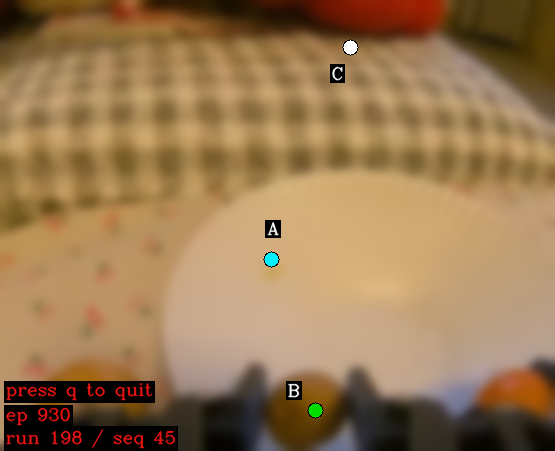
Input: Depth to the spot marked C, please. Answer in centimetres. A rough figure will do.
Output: 40
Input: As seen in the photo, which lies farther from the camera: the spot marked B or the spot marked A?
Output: spot marked A
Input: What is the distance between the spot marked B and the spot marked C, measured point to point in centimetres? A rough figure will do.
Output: 36
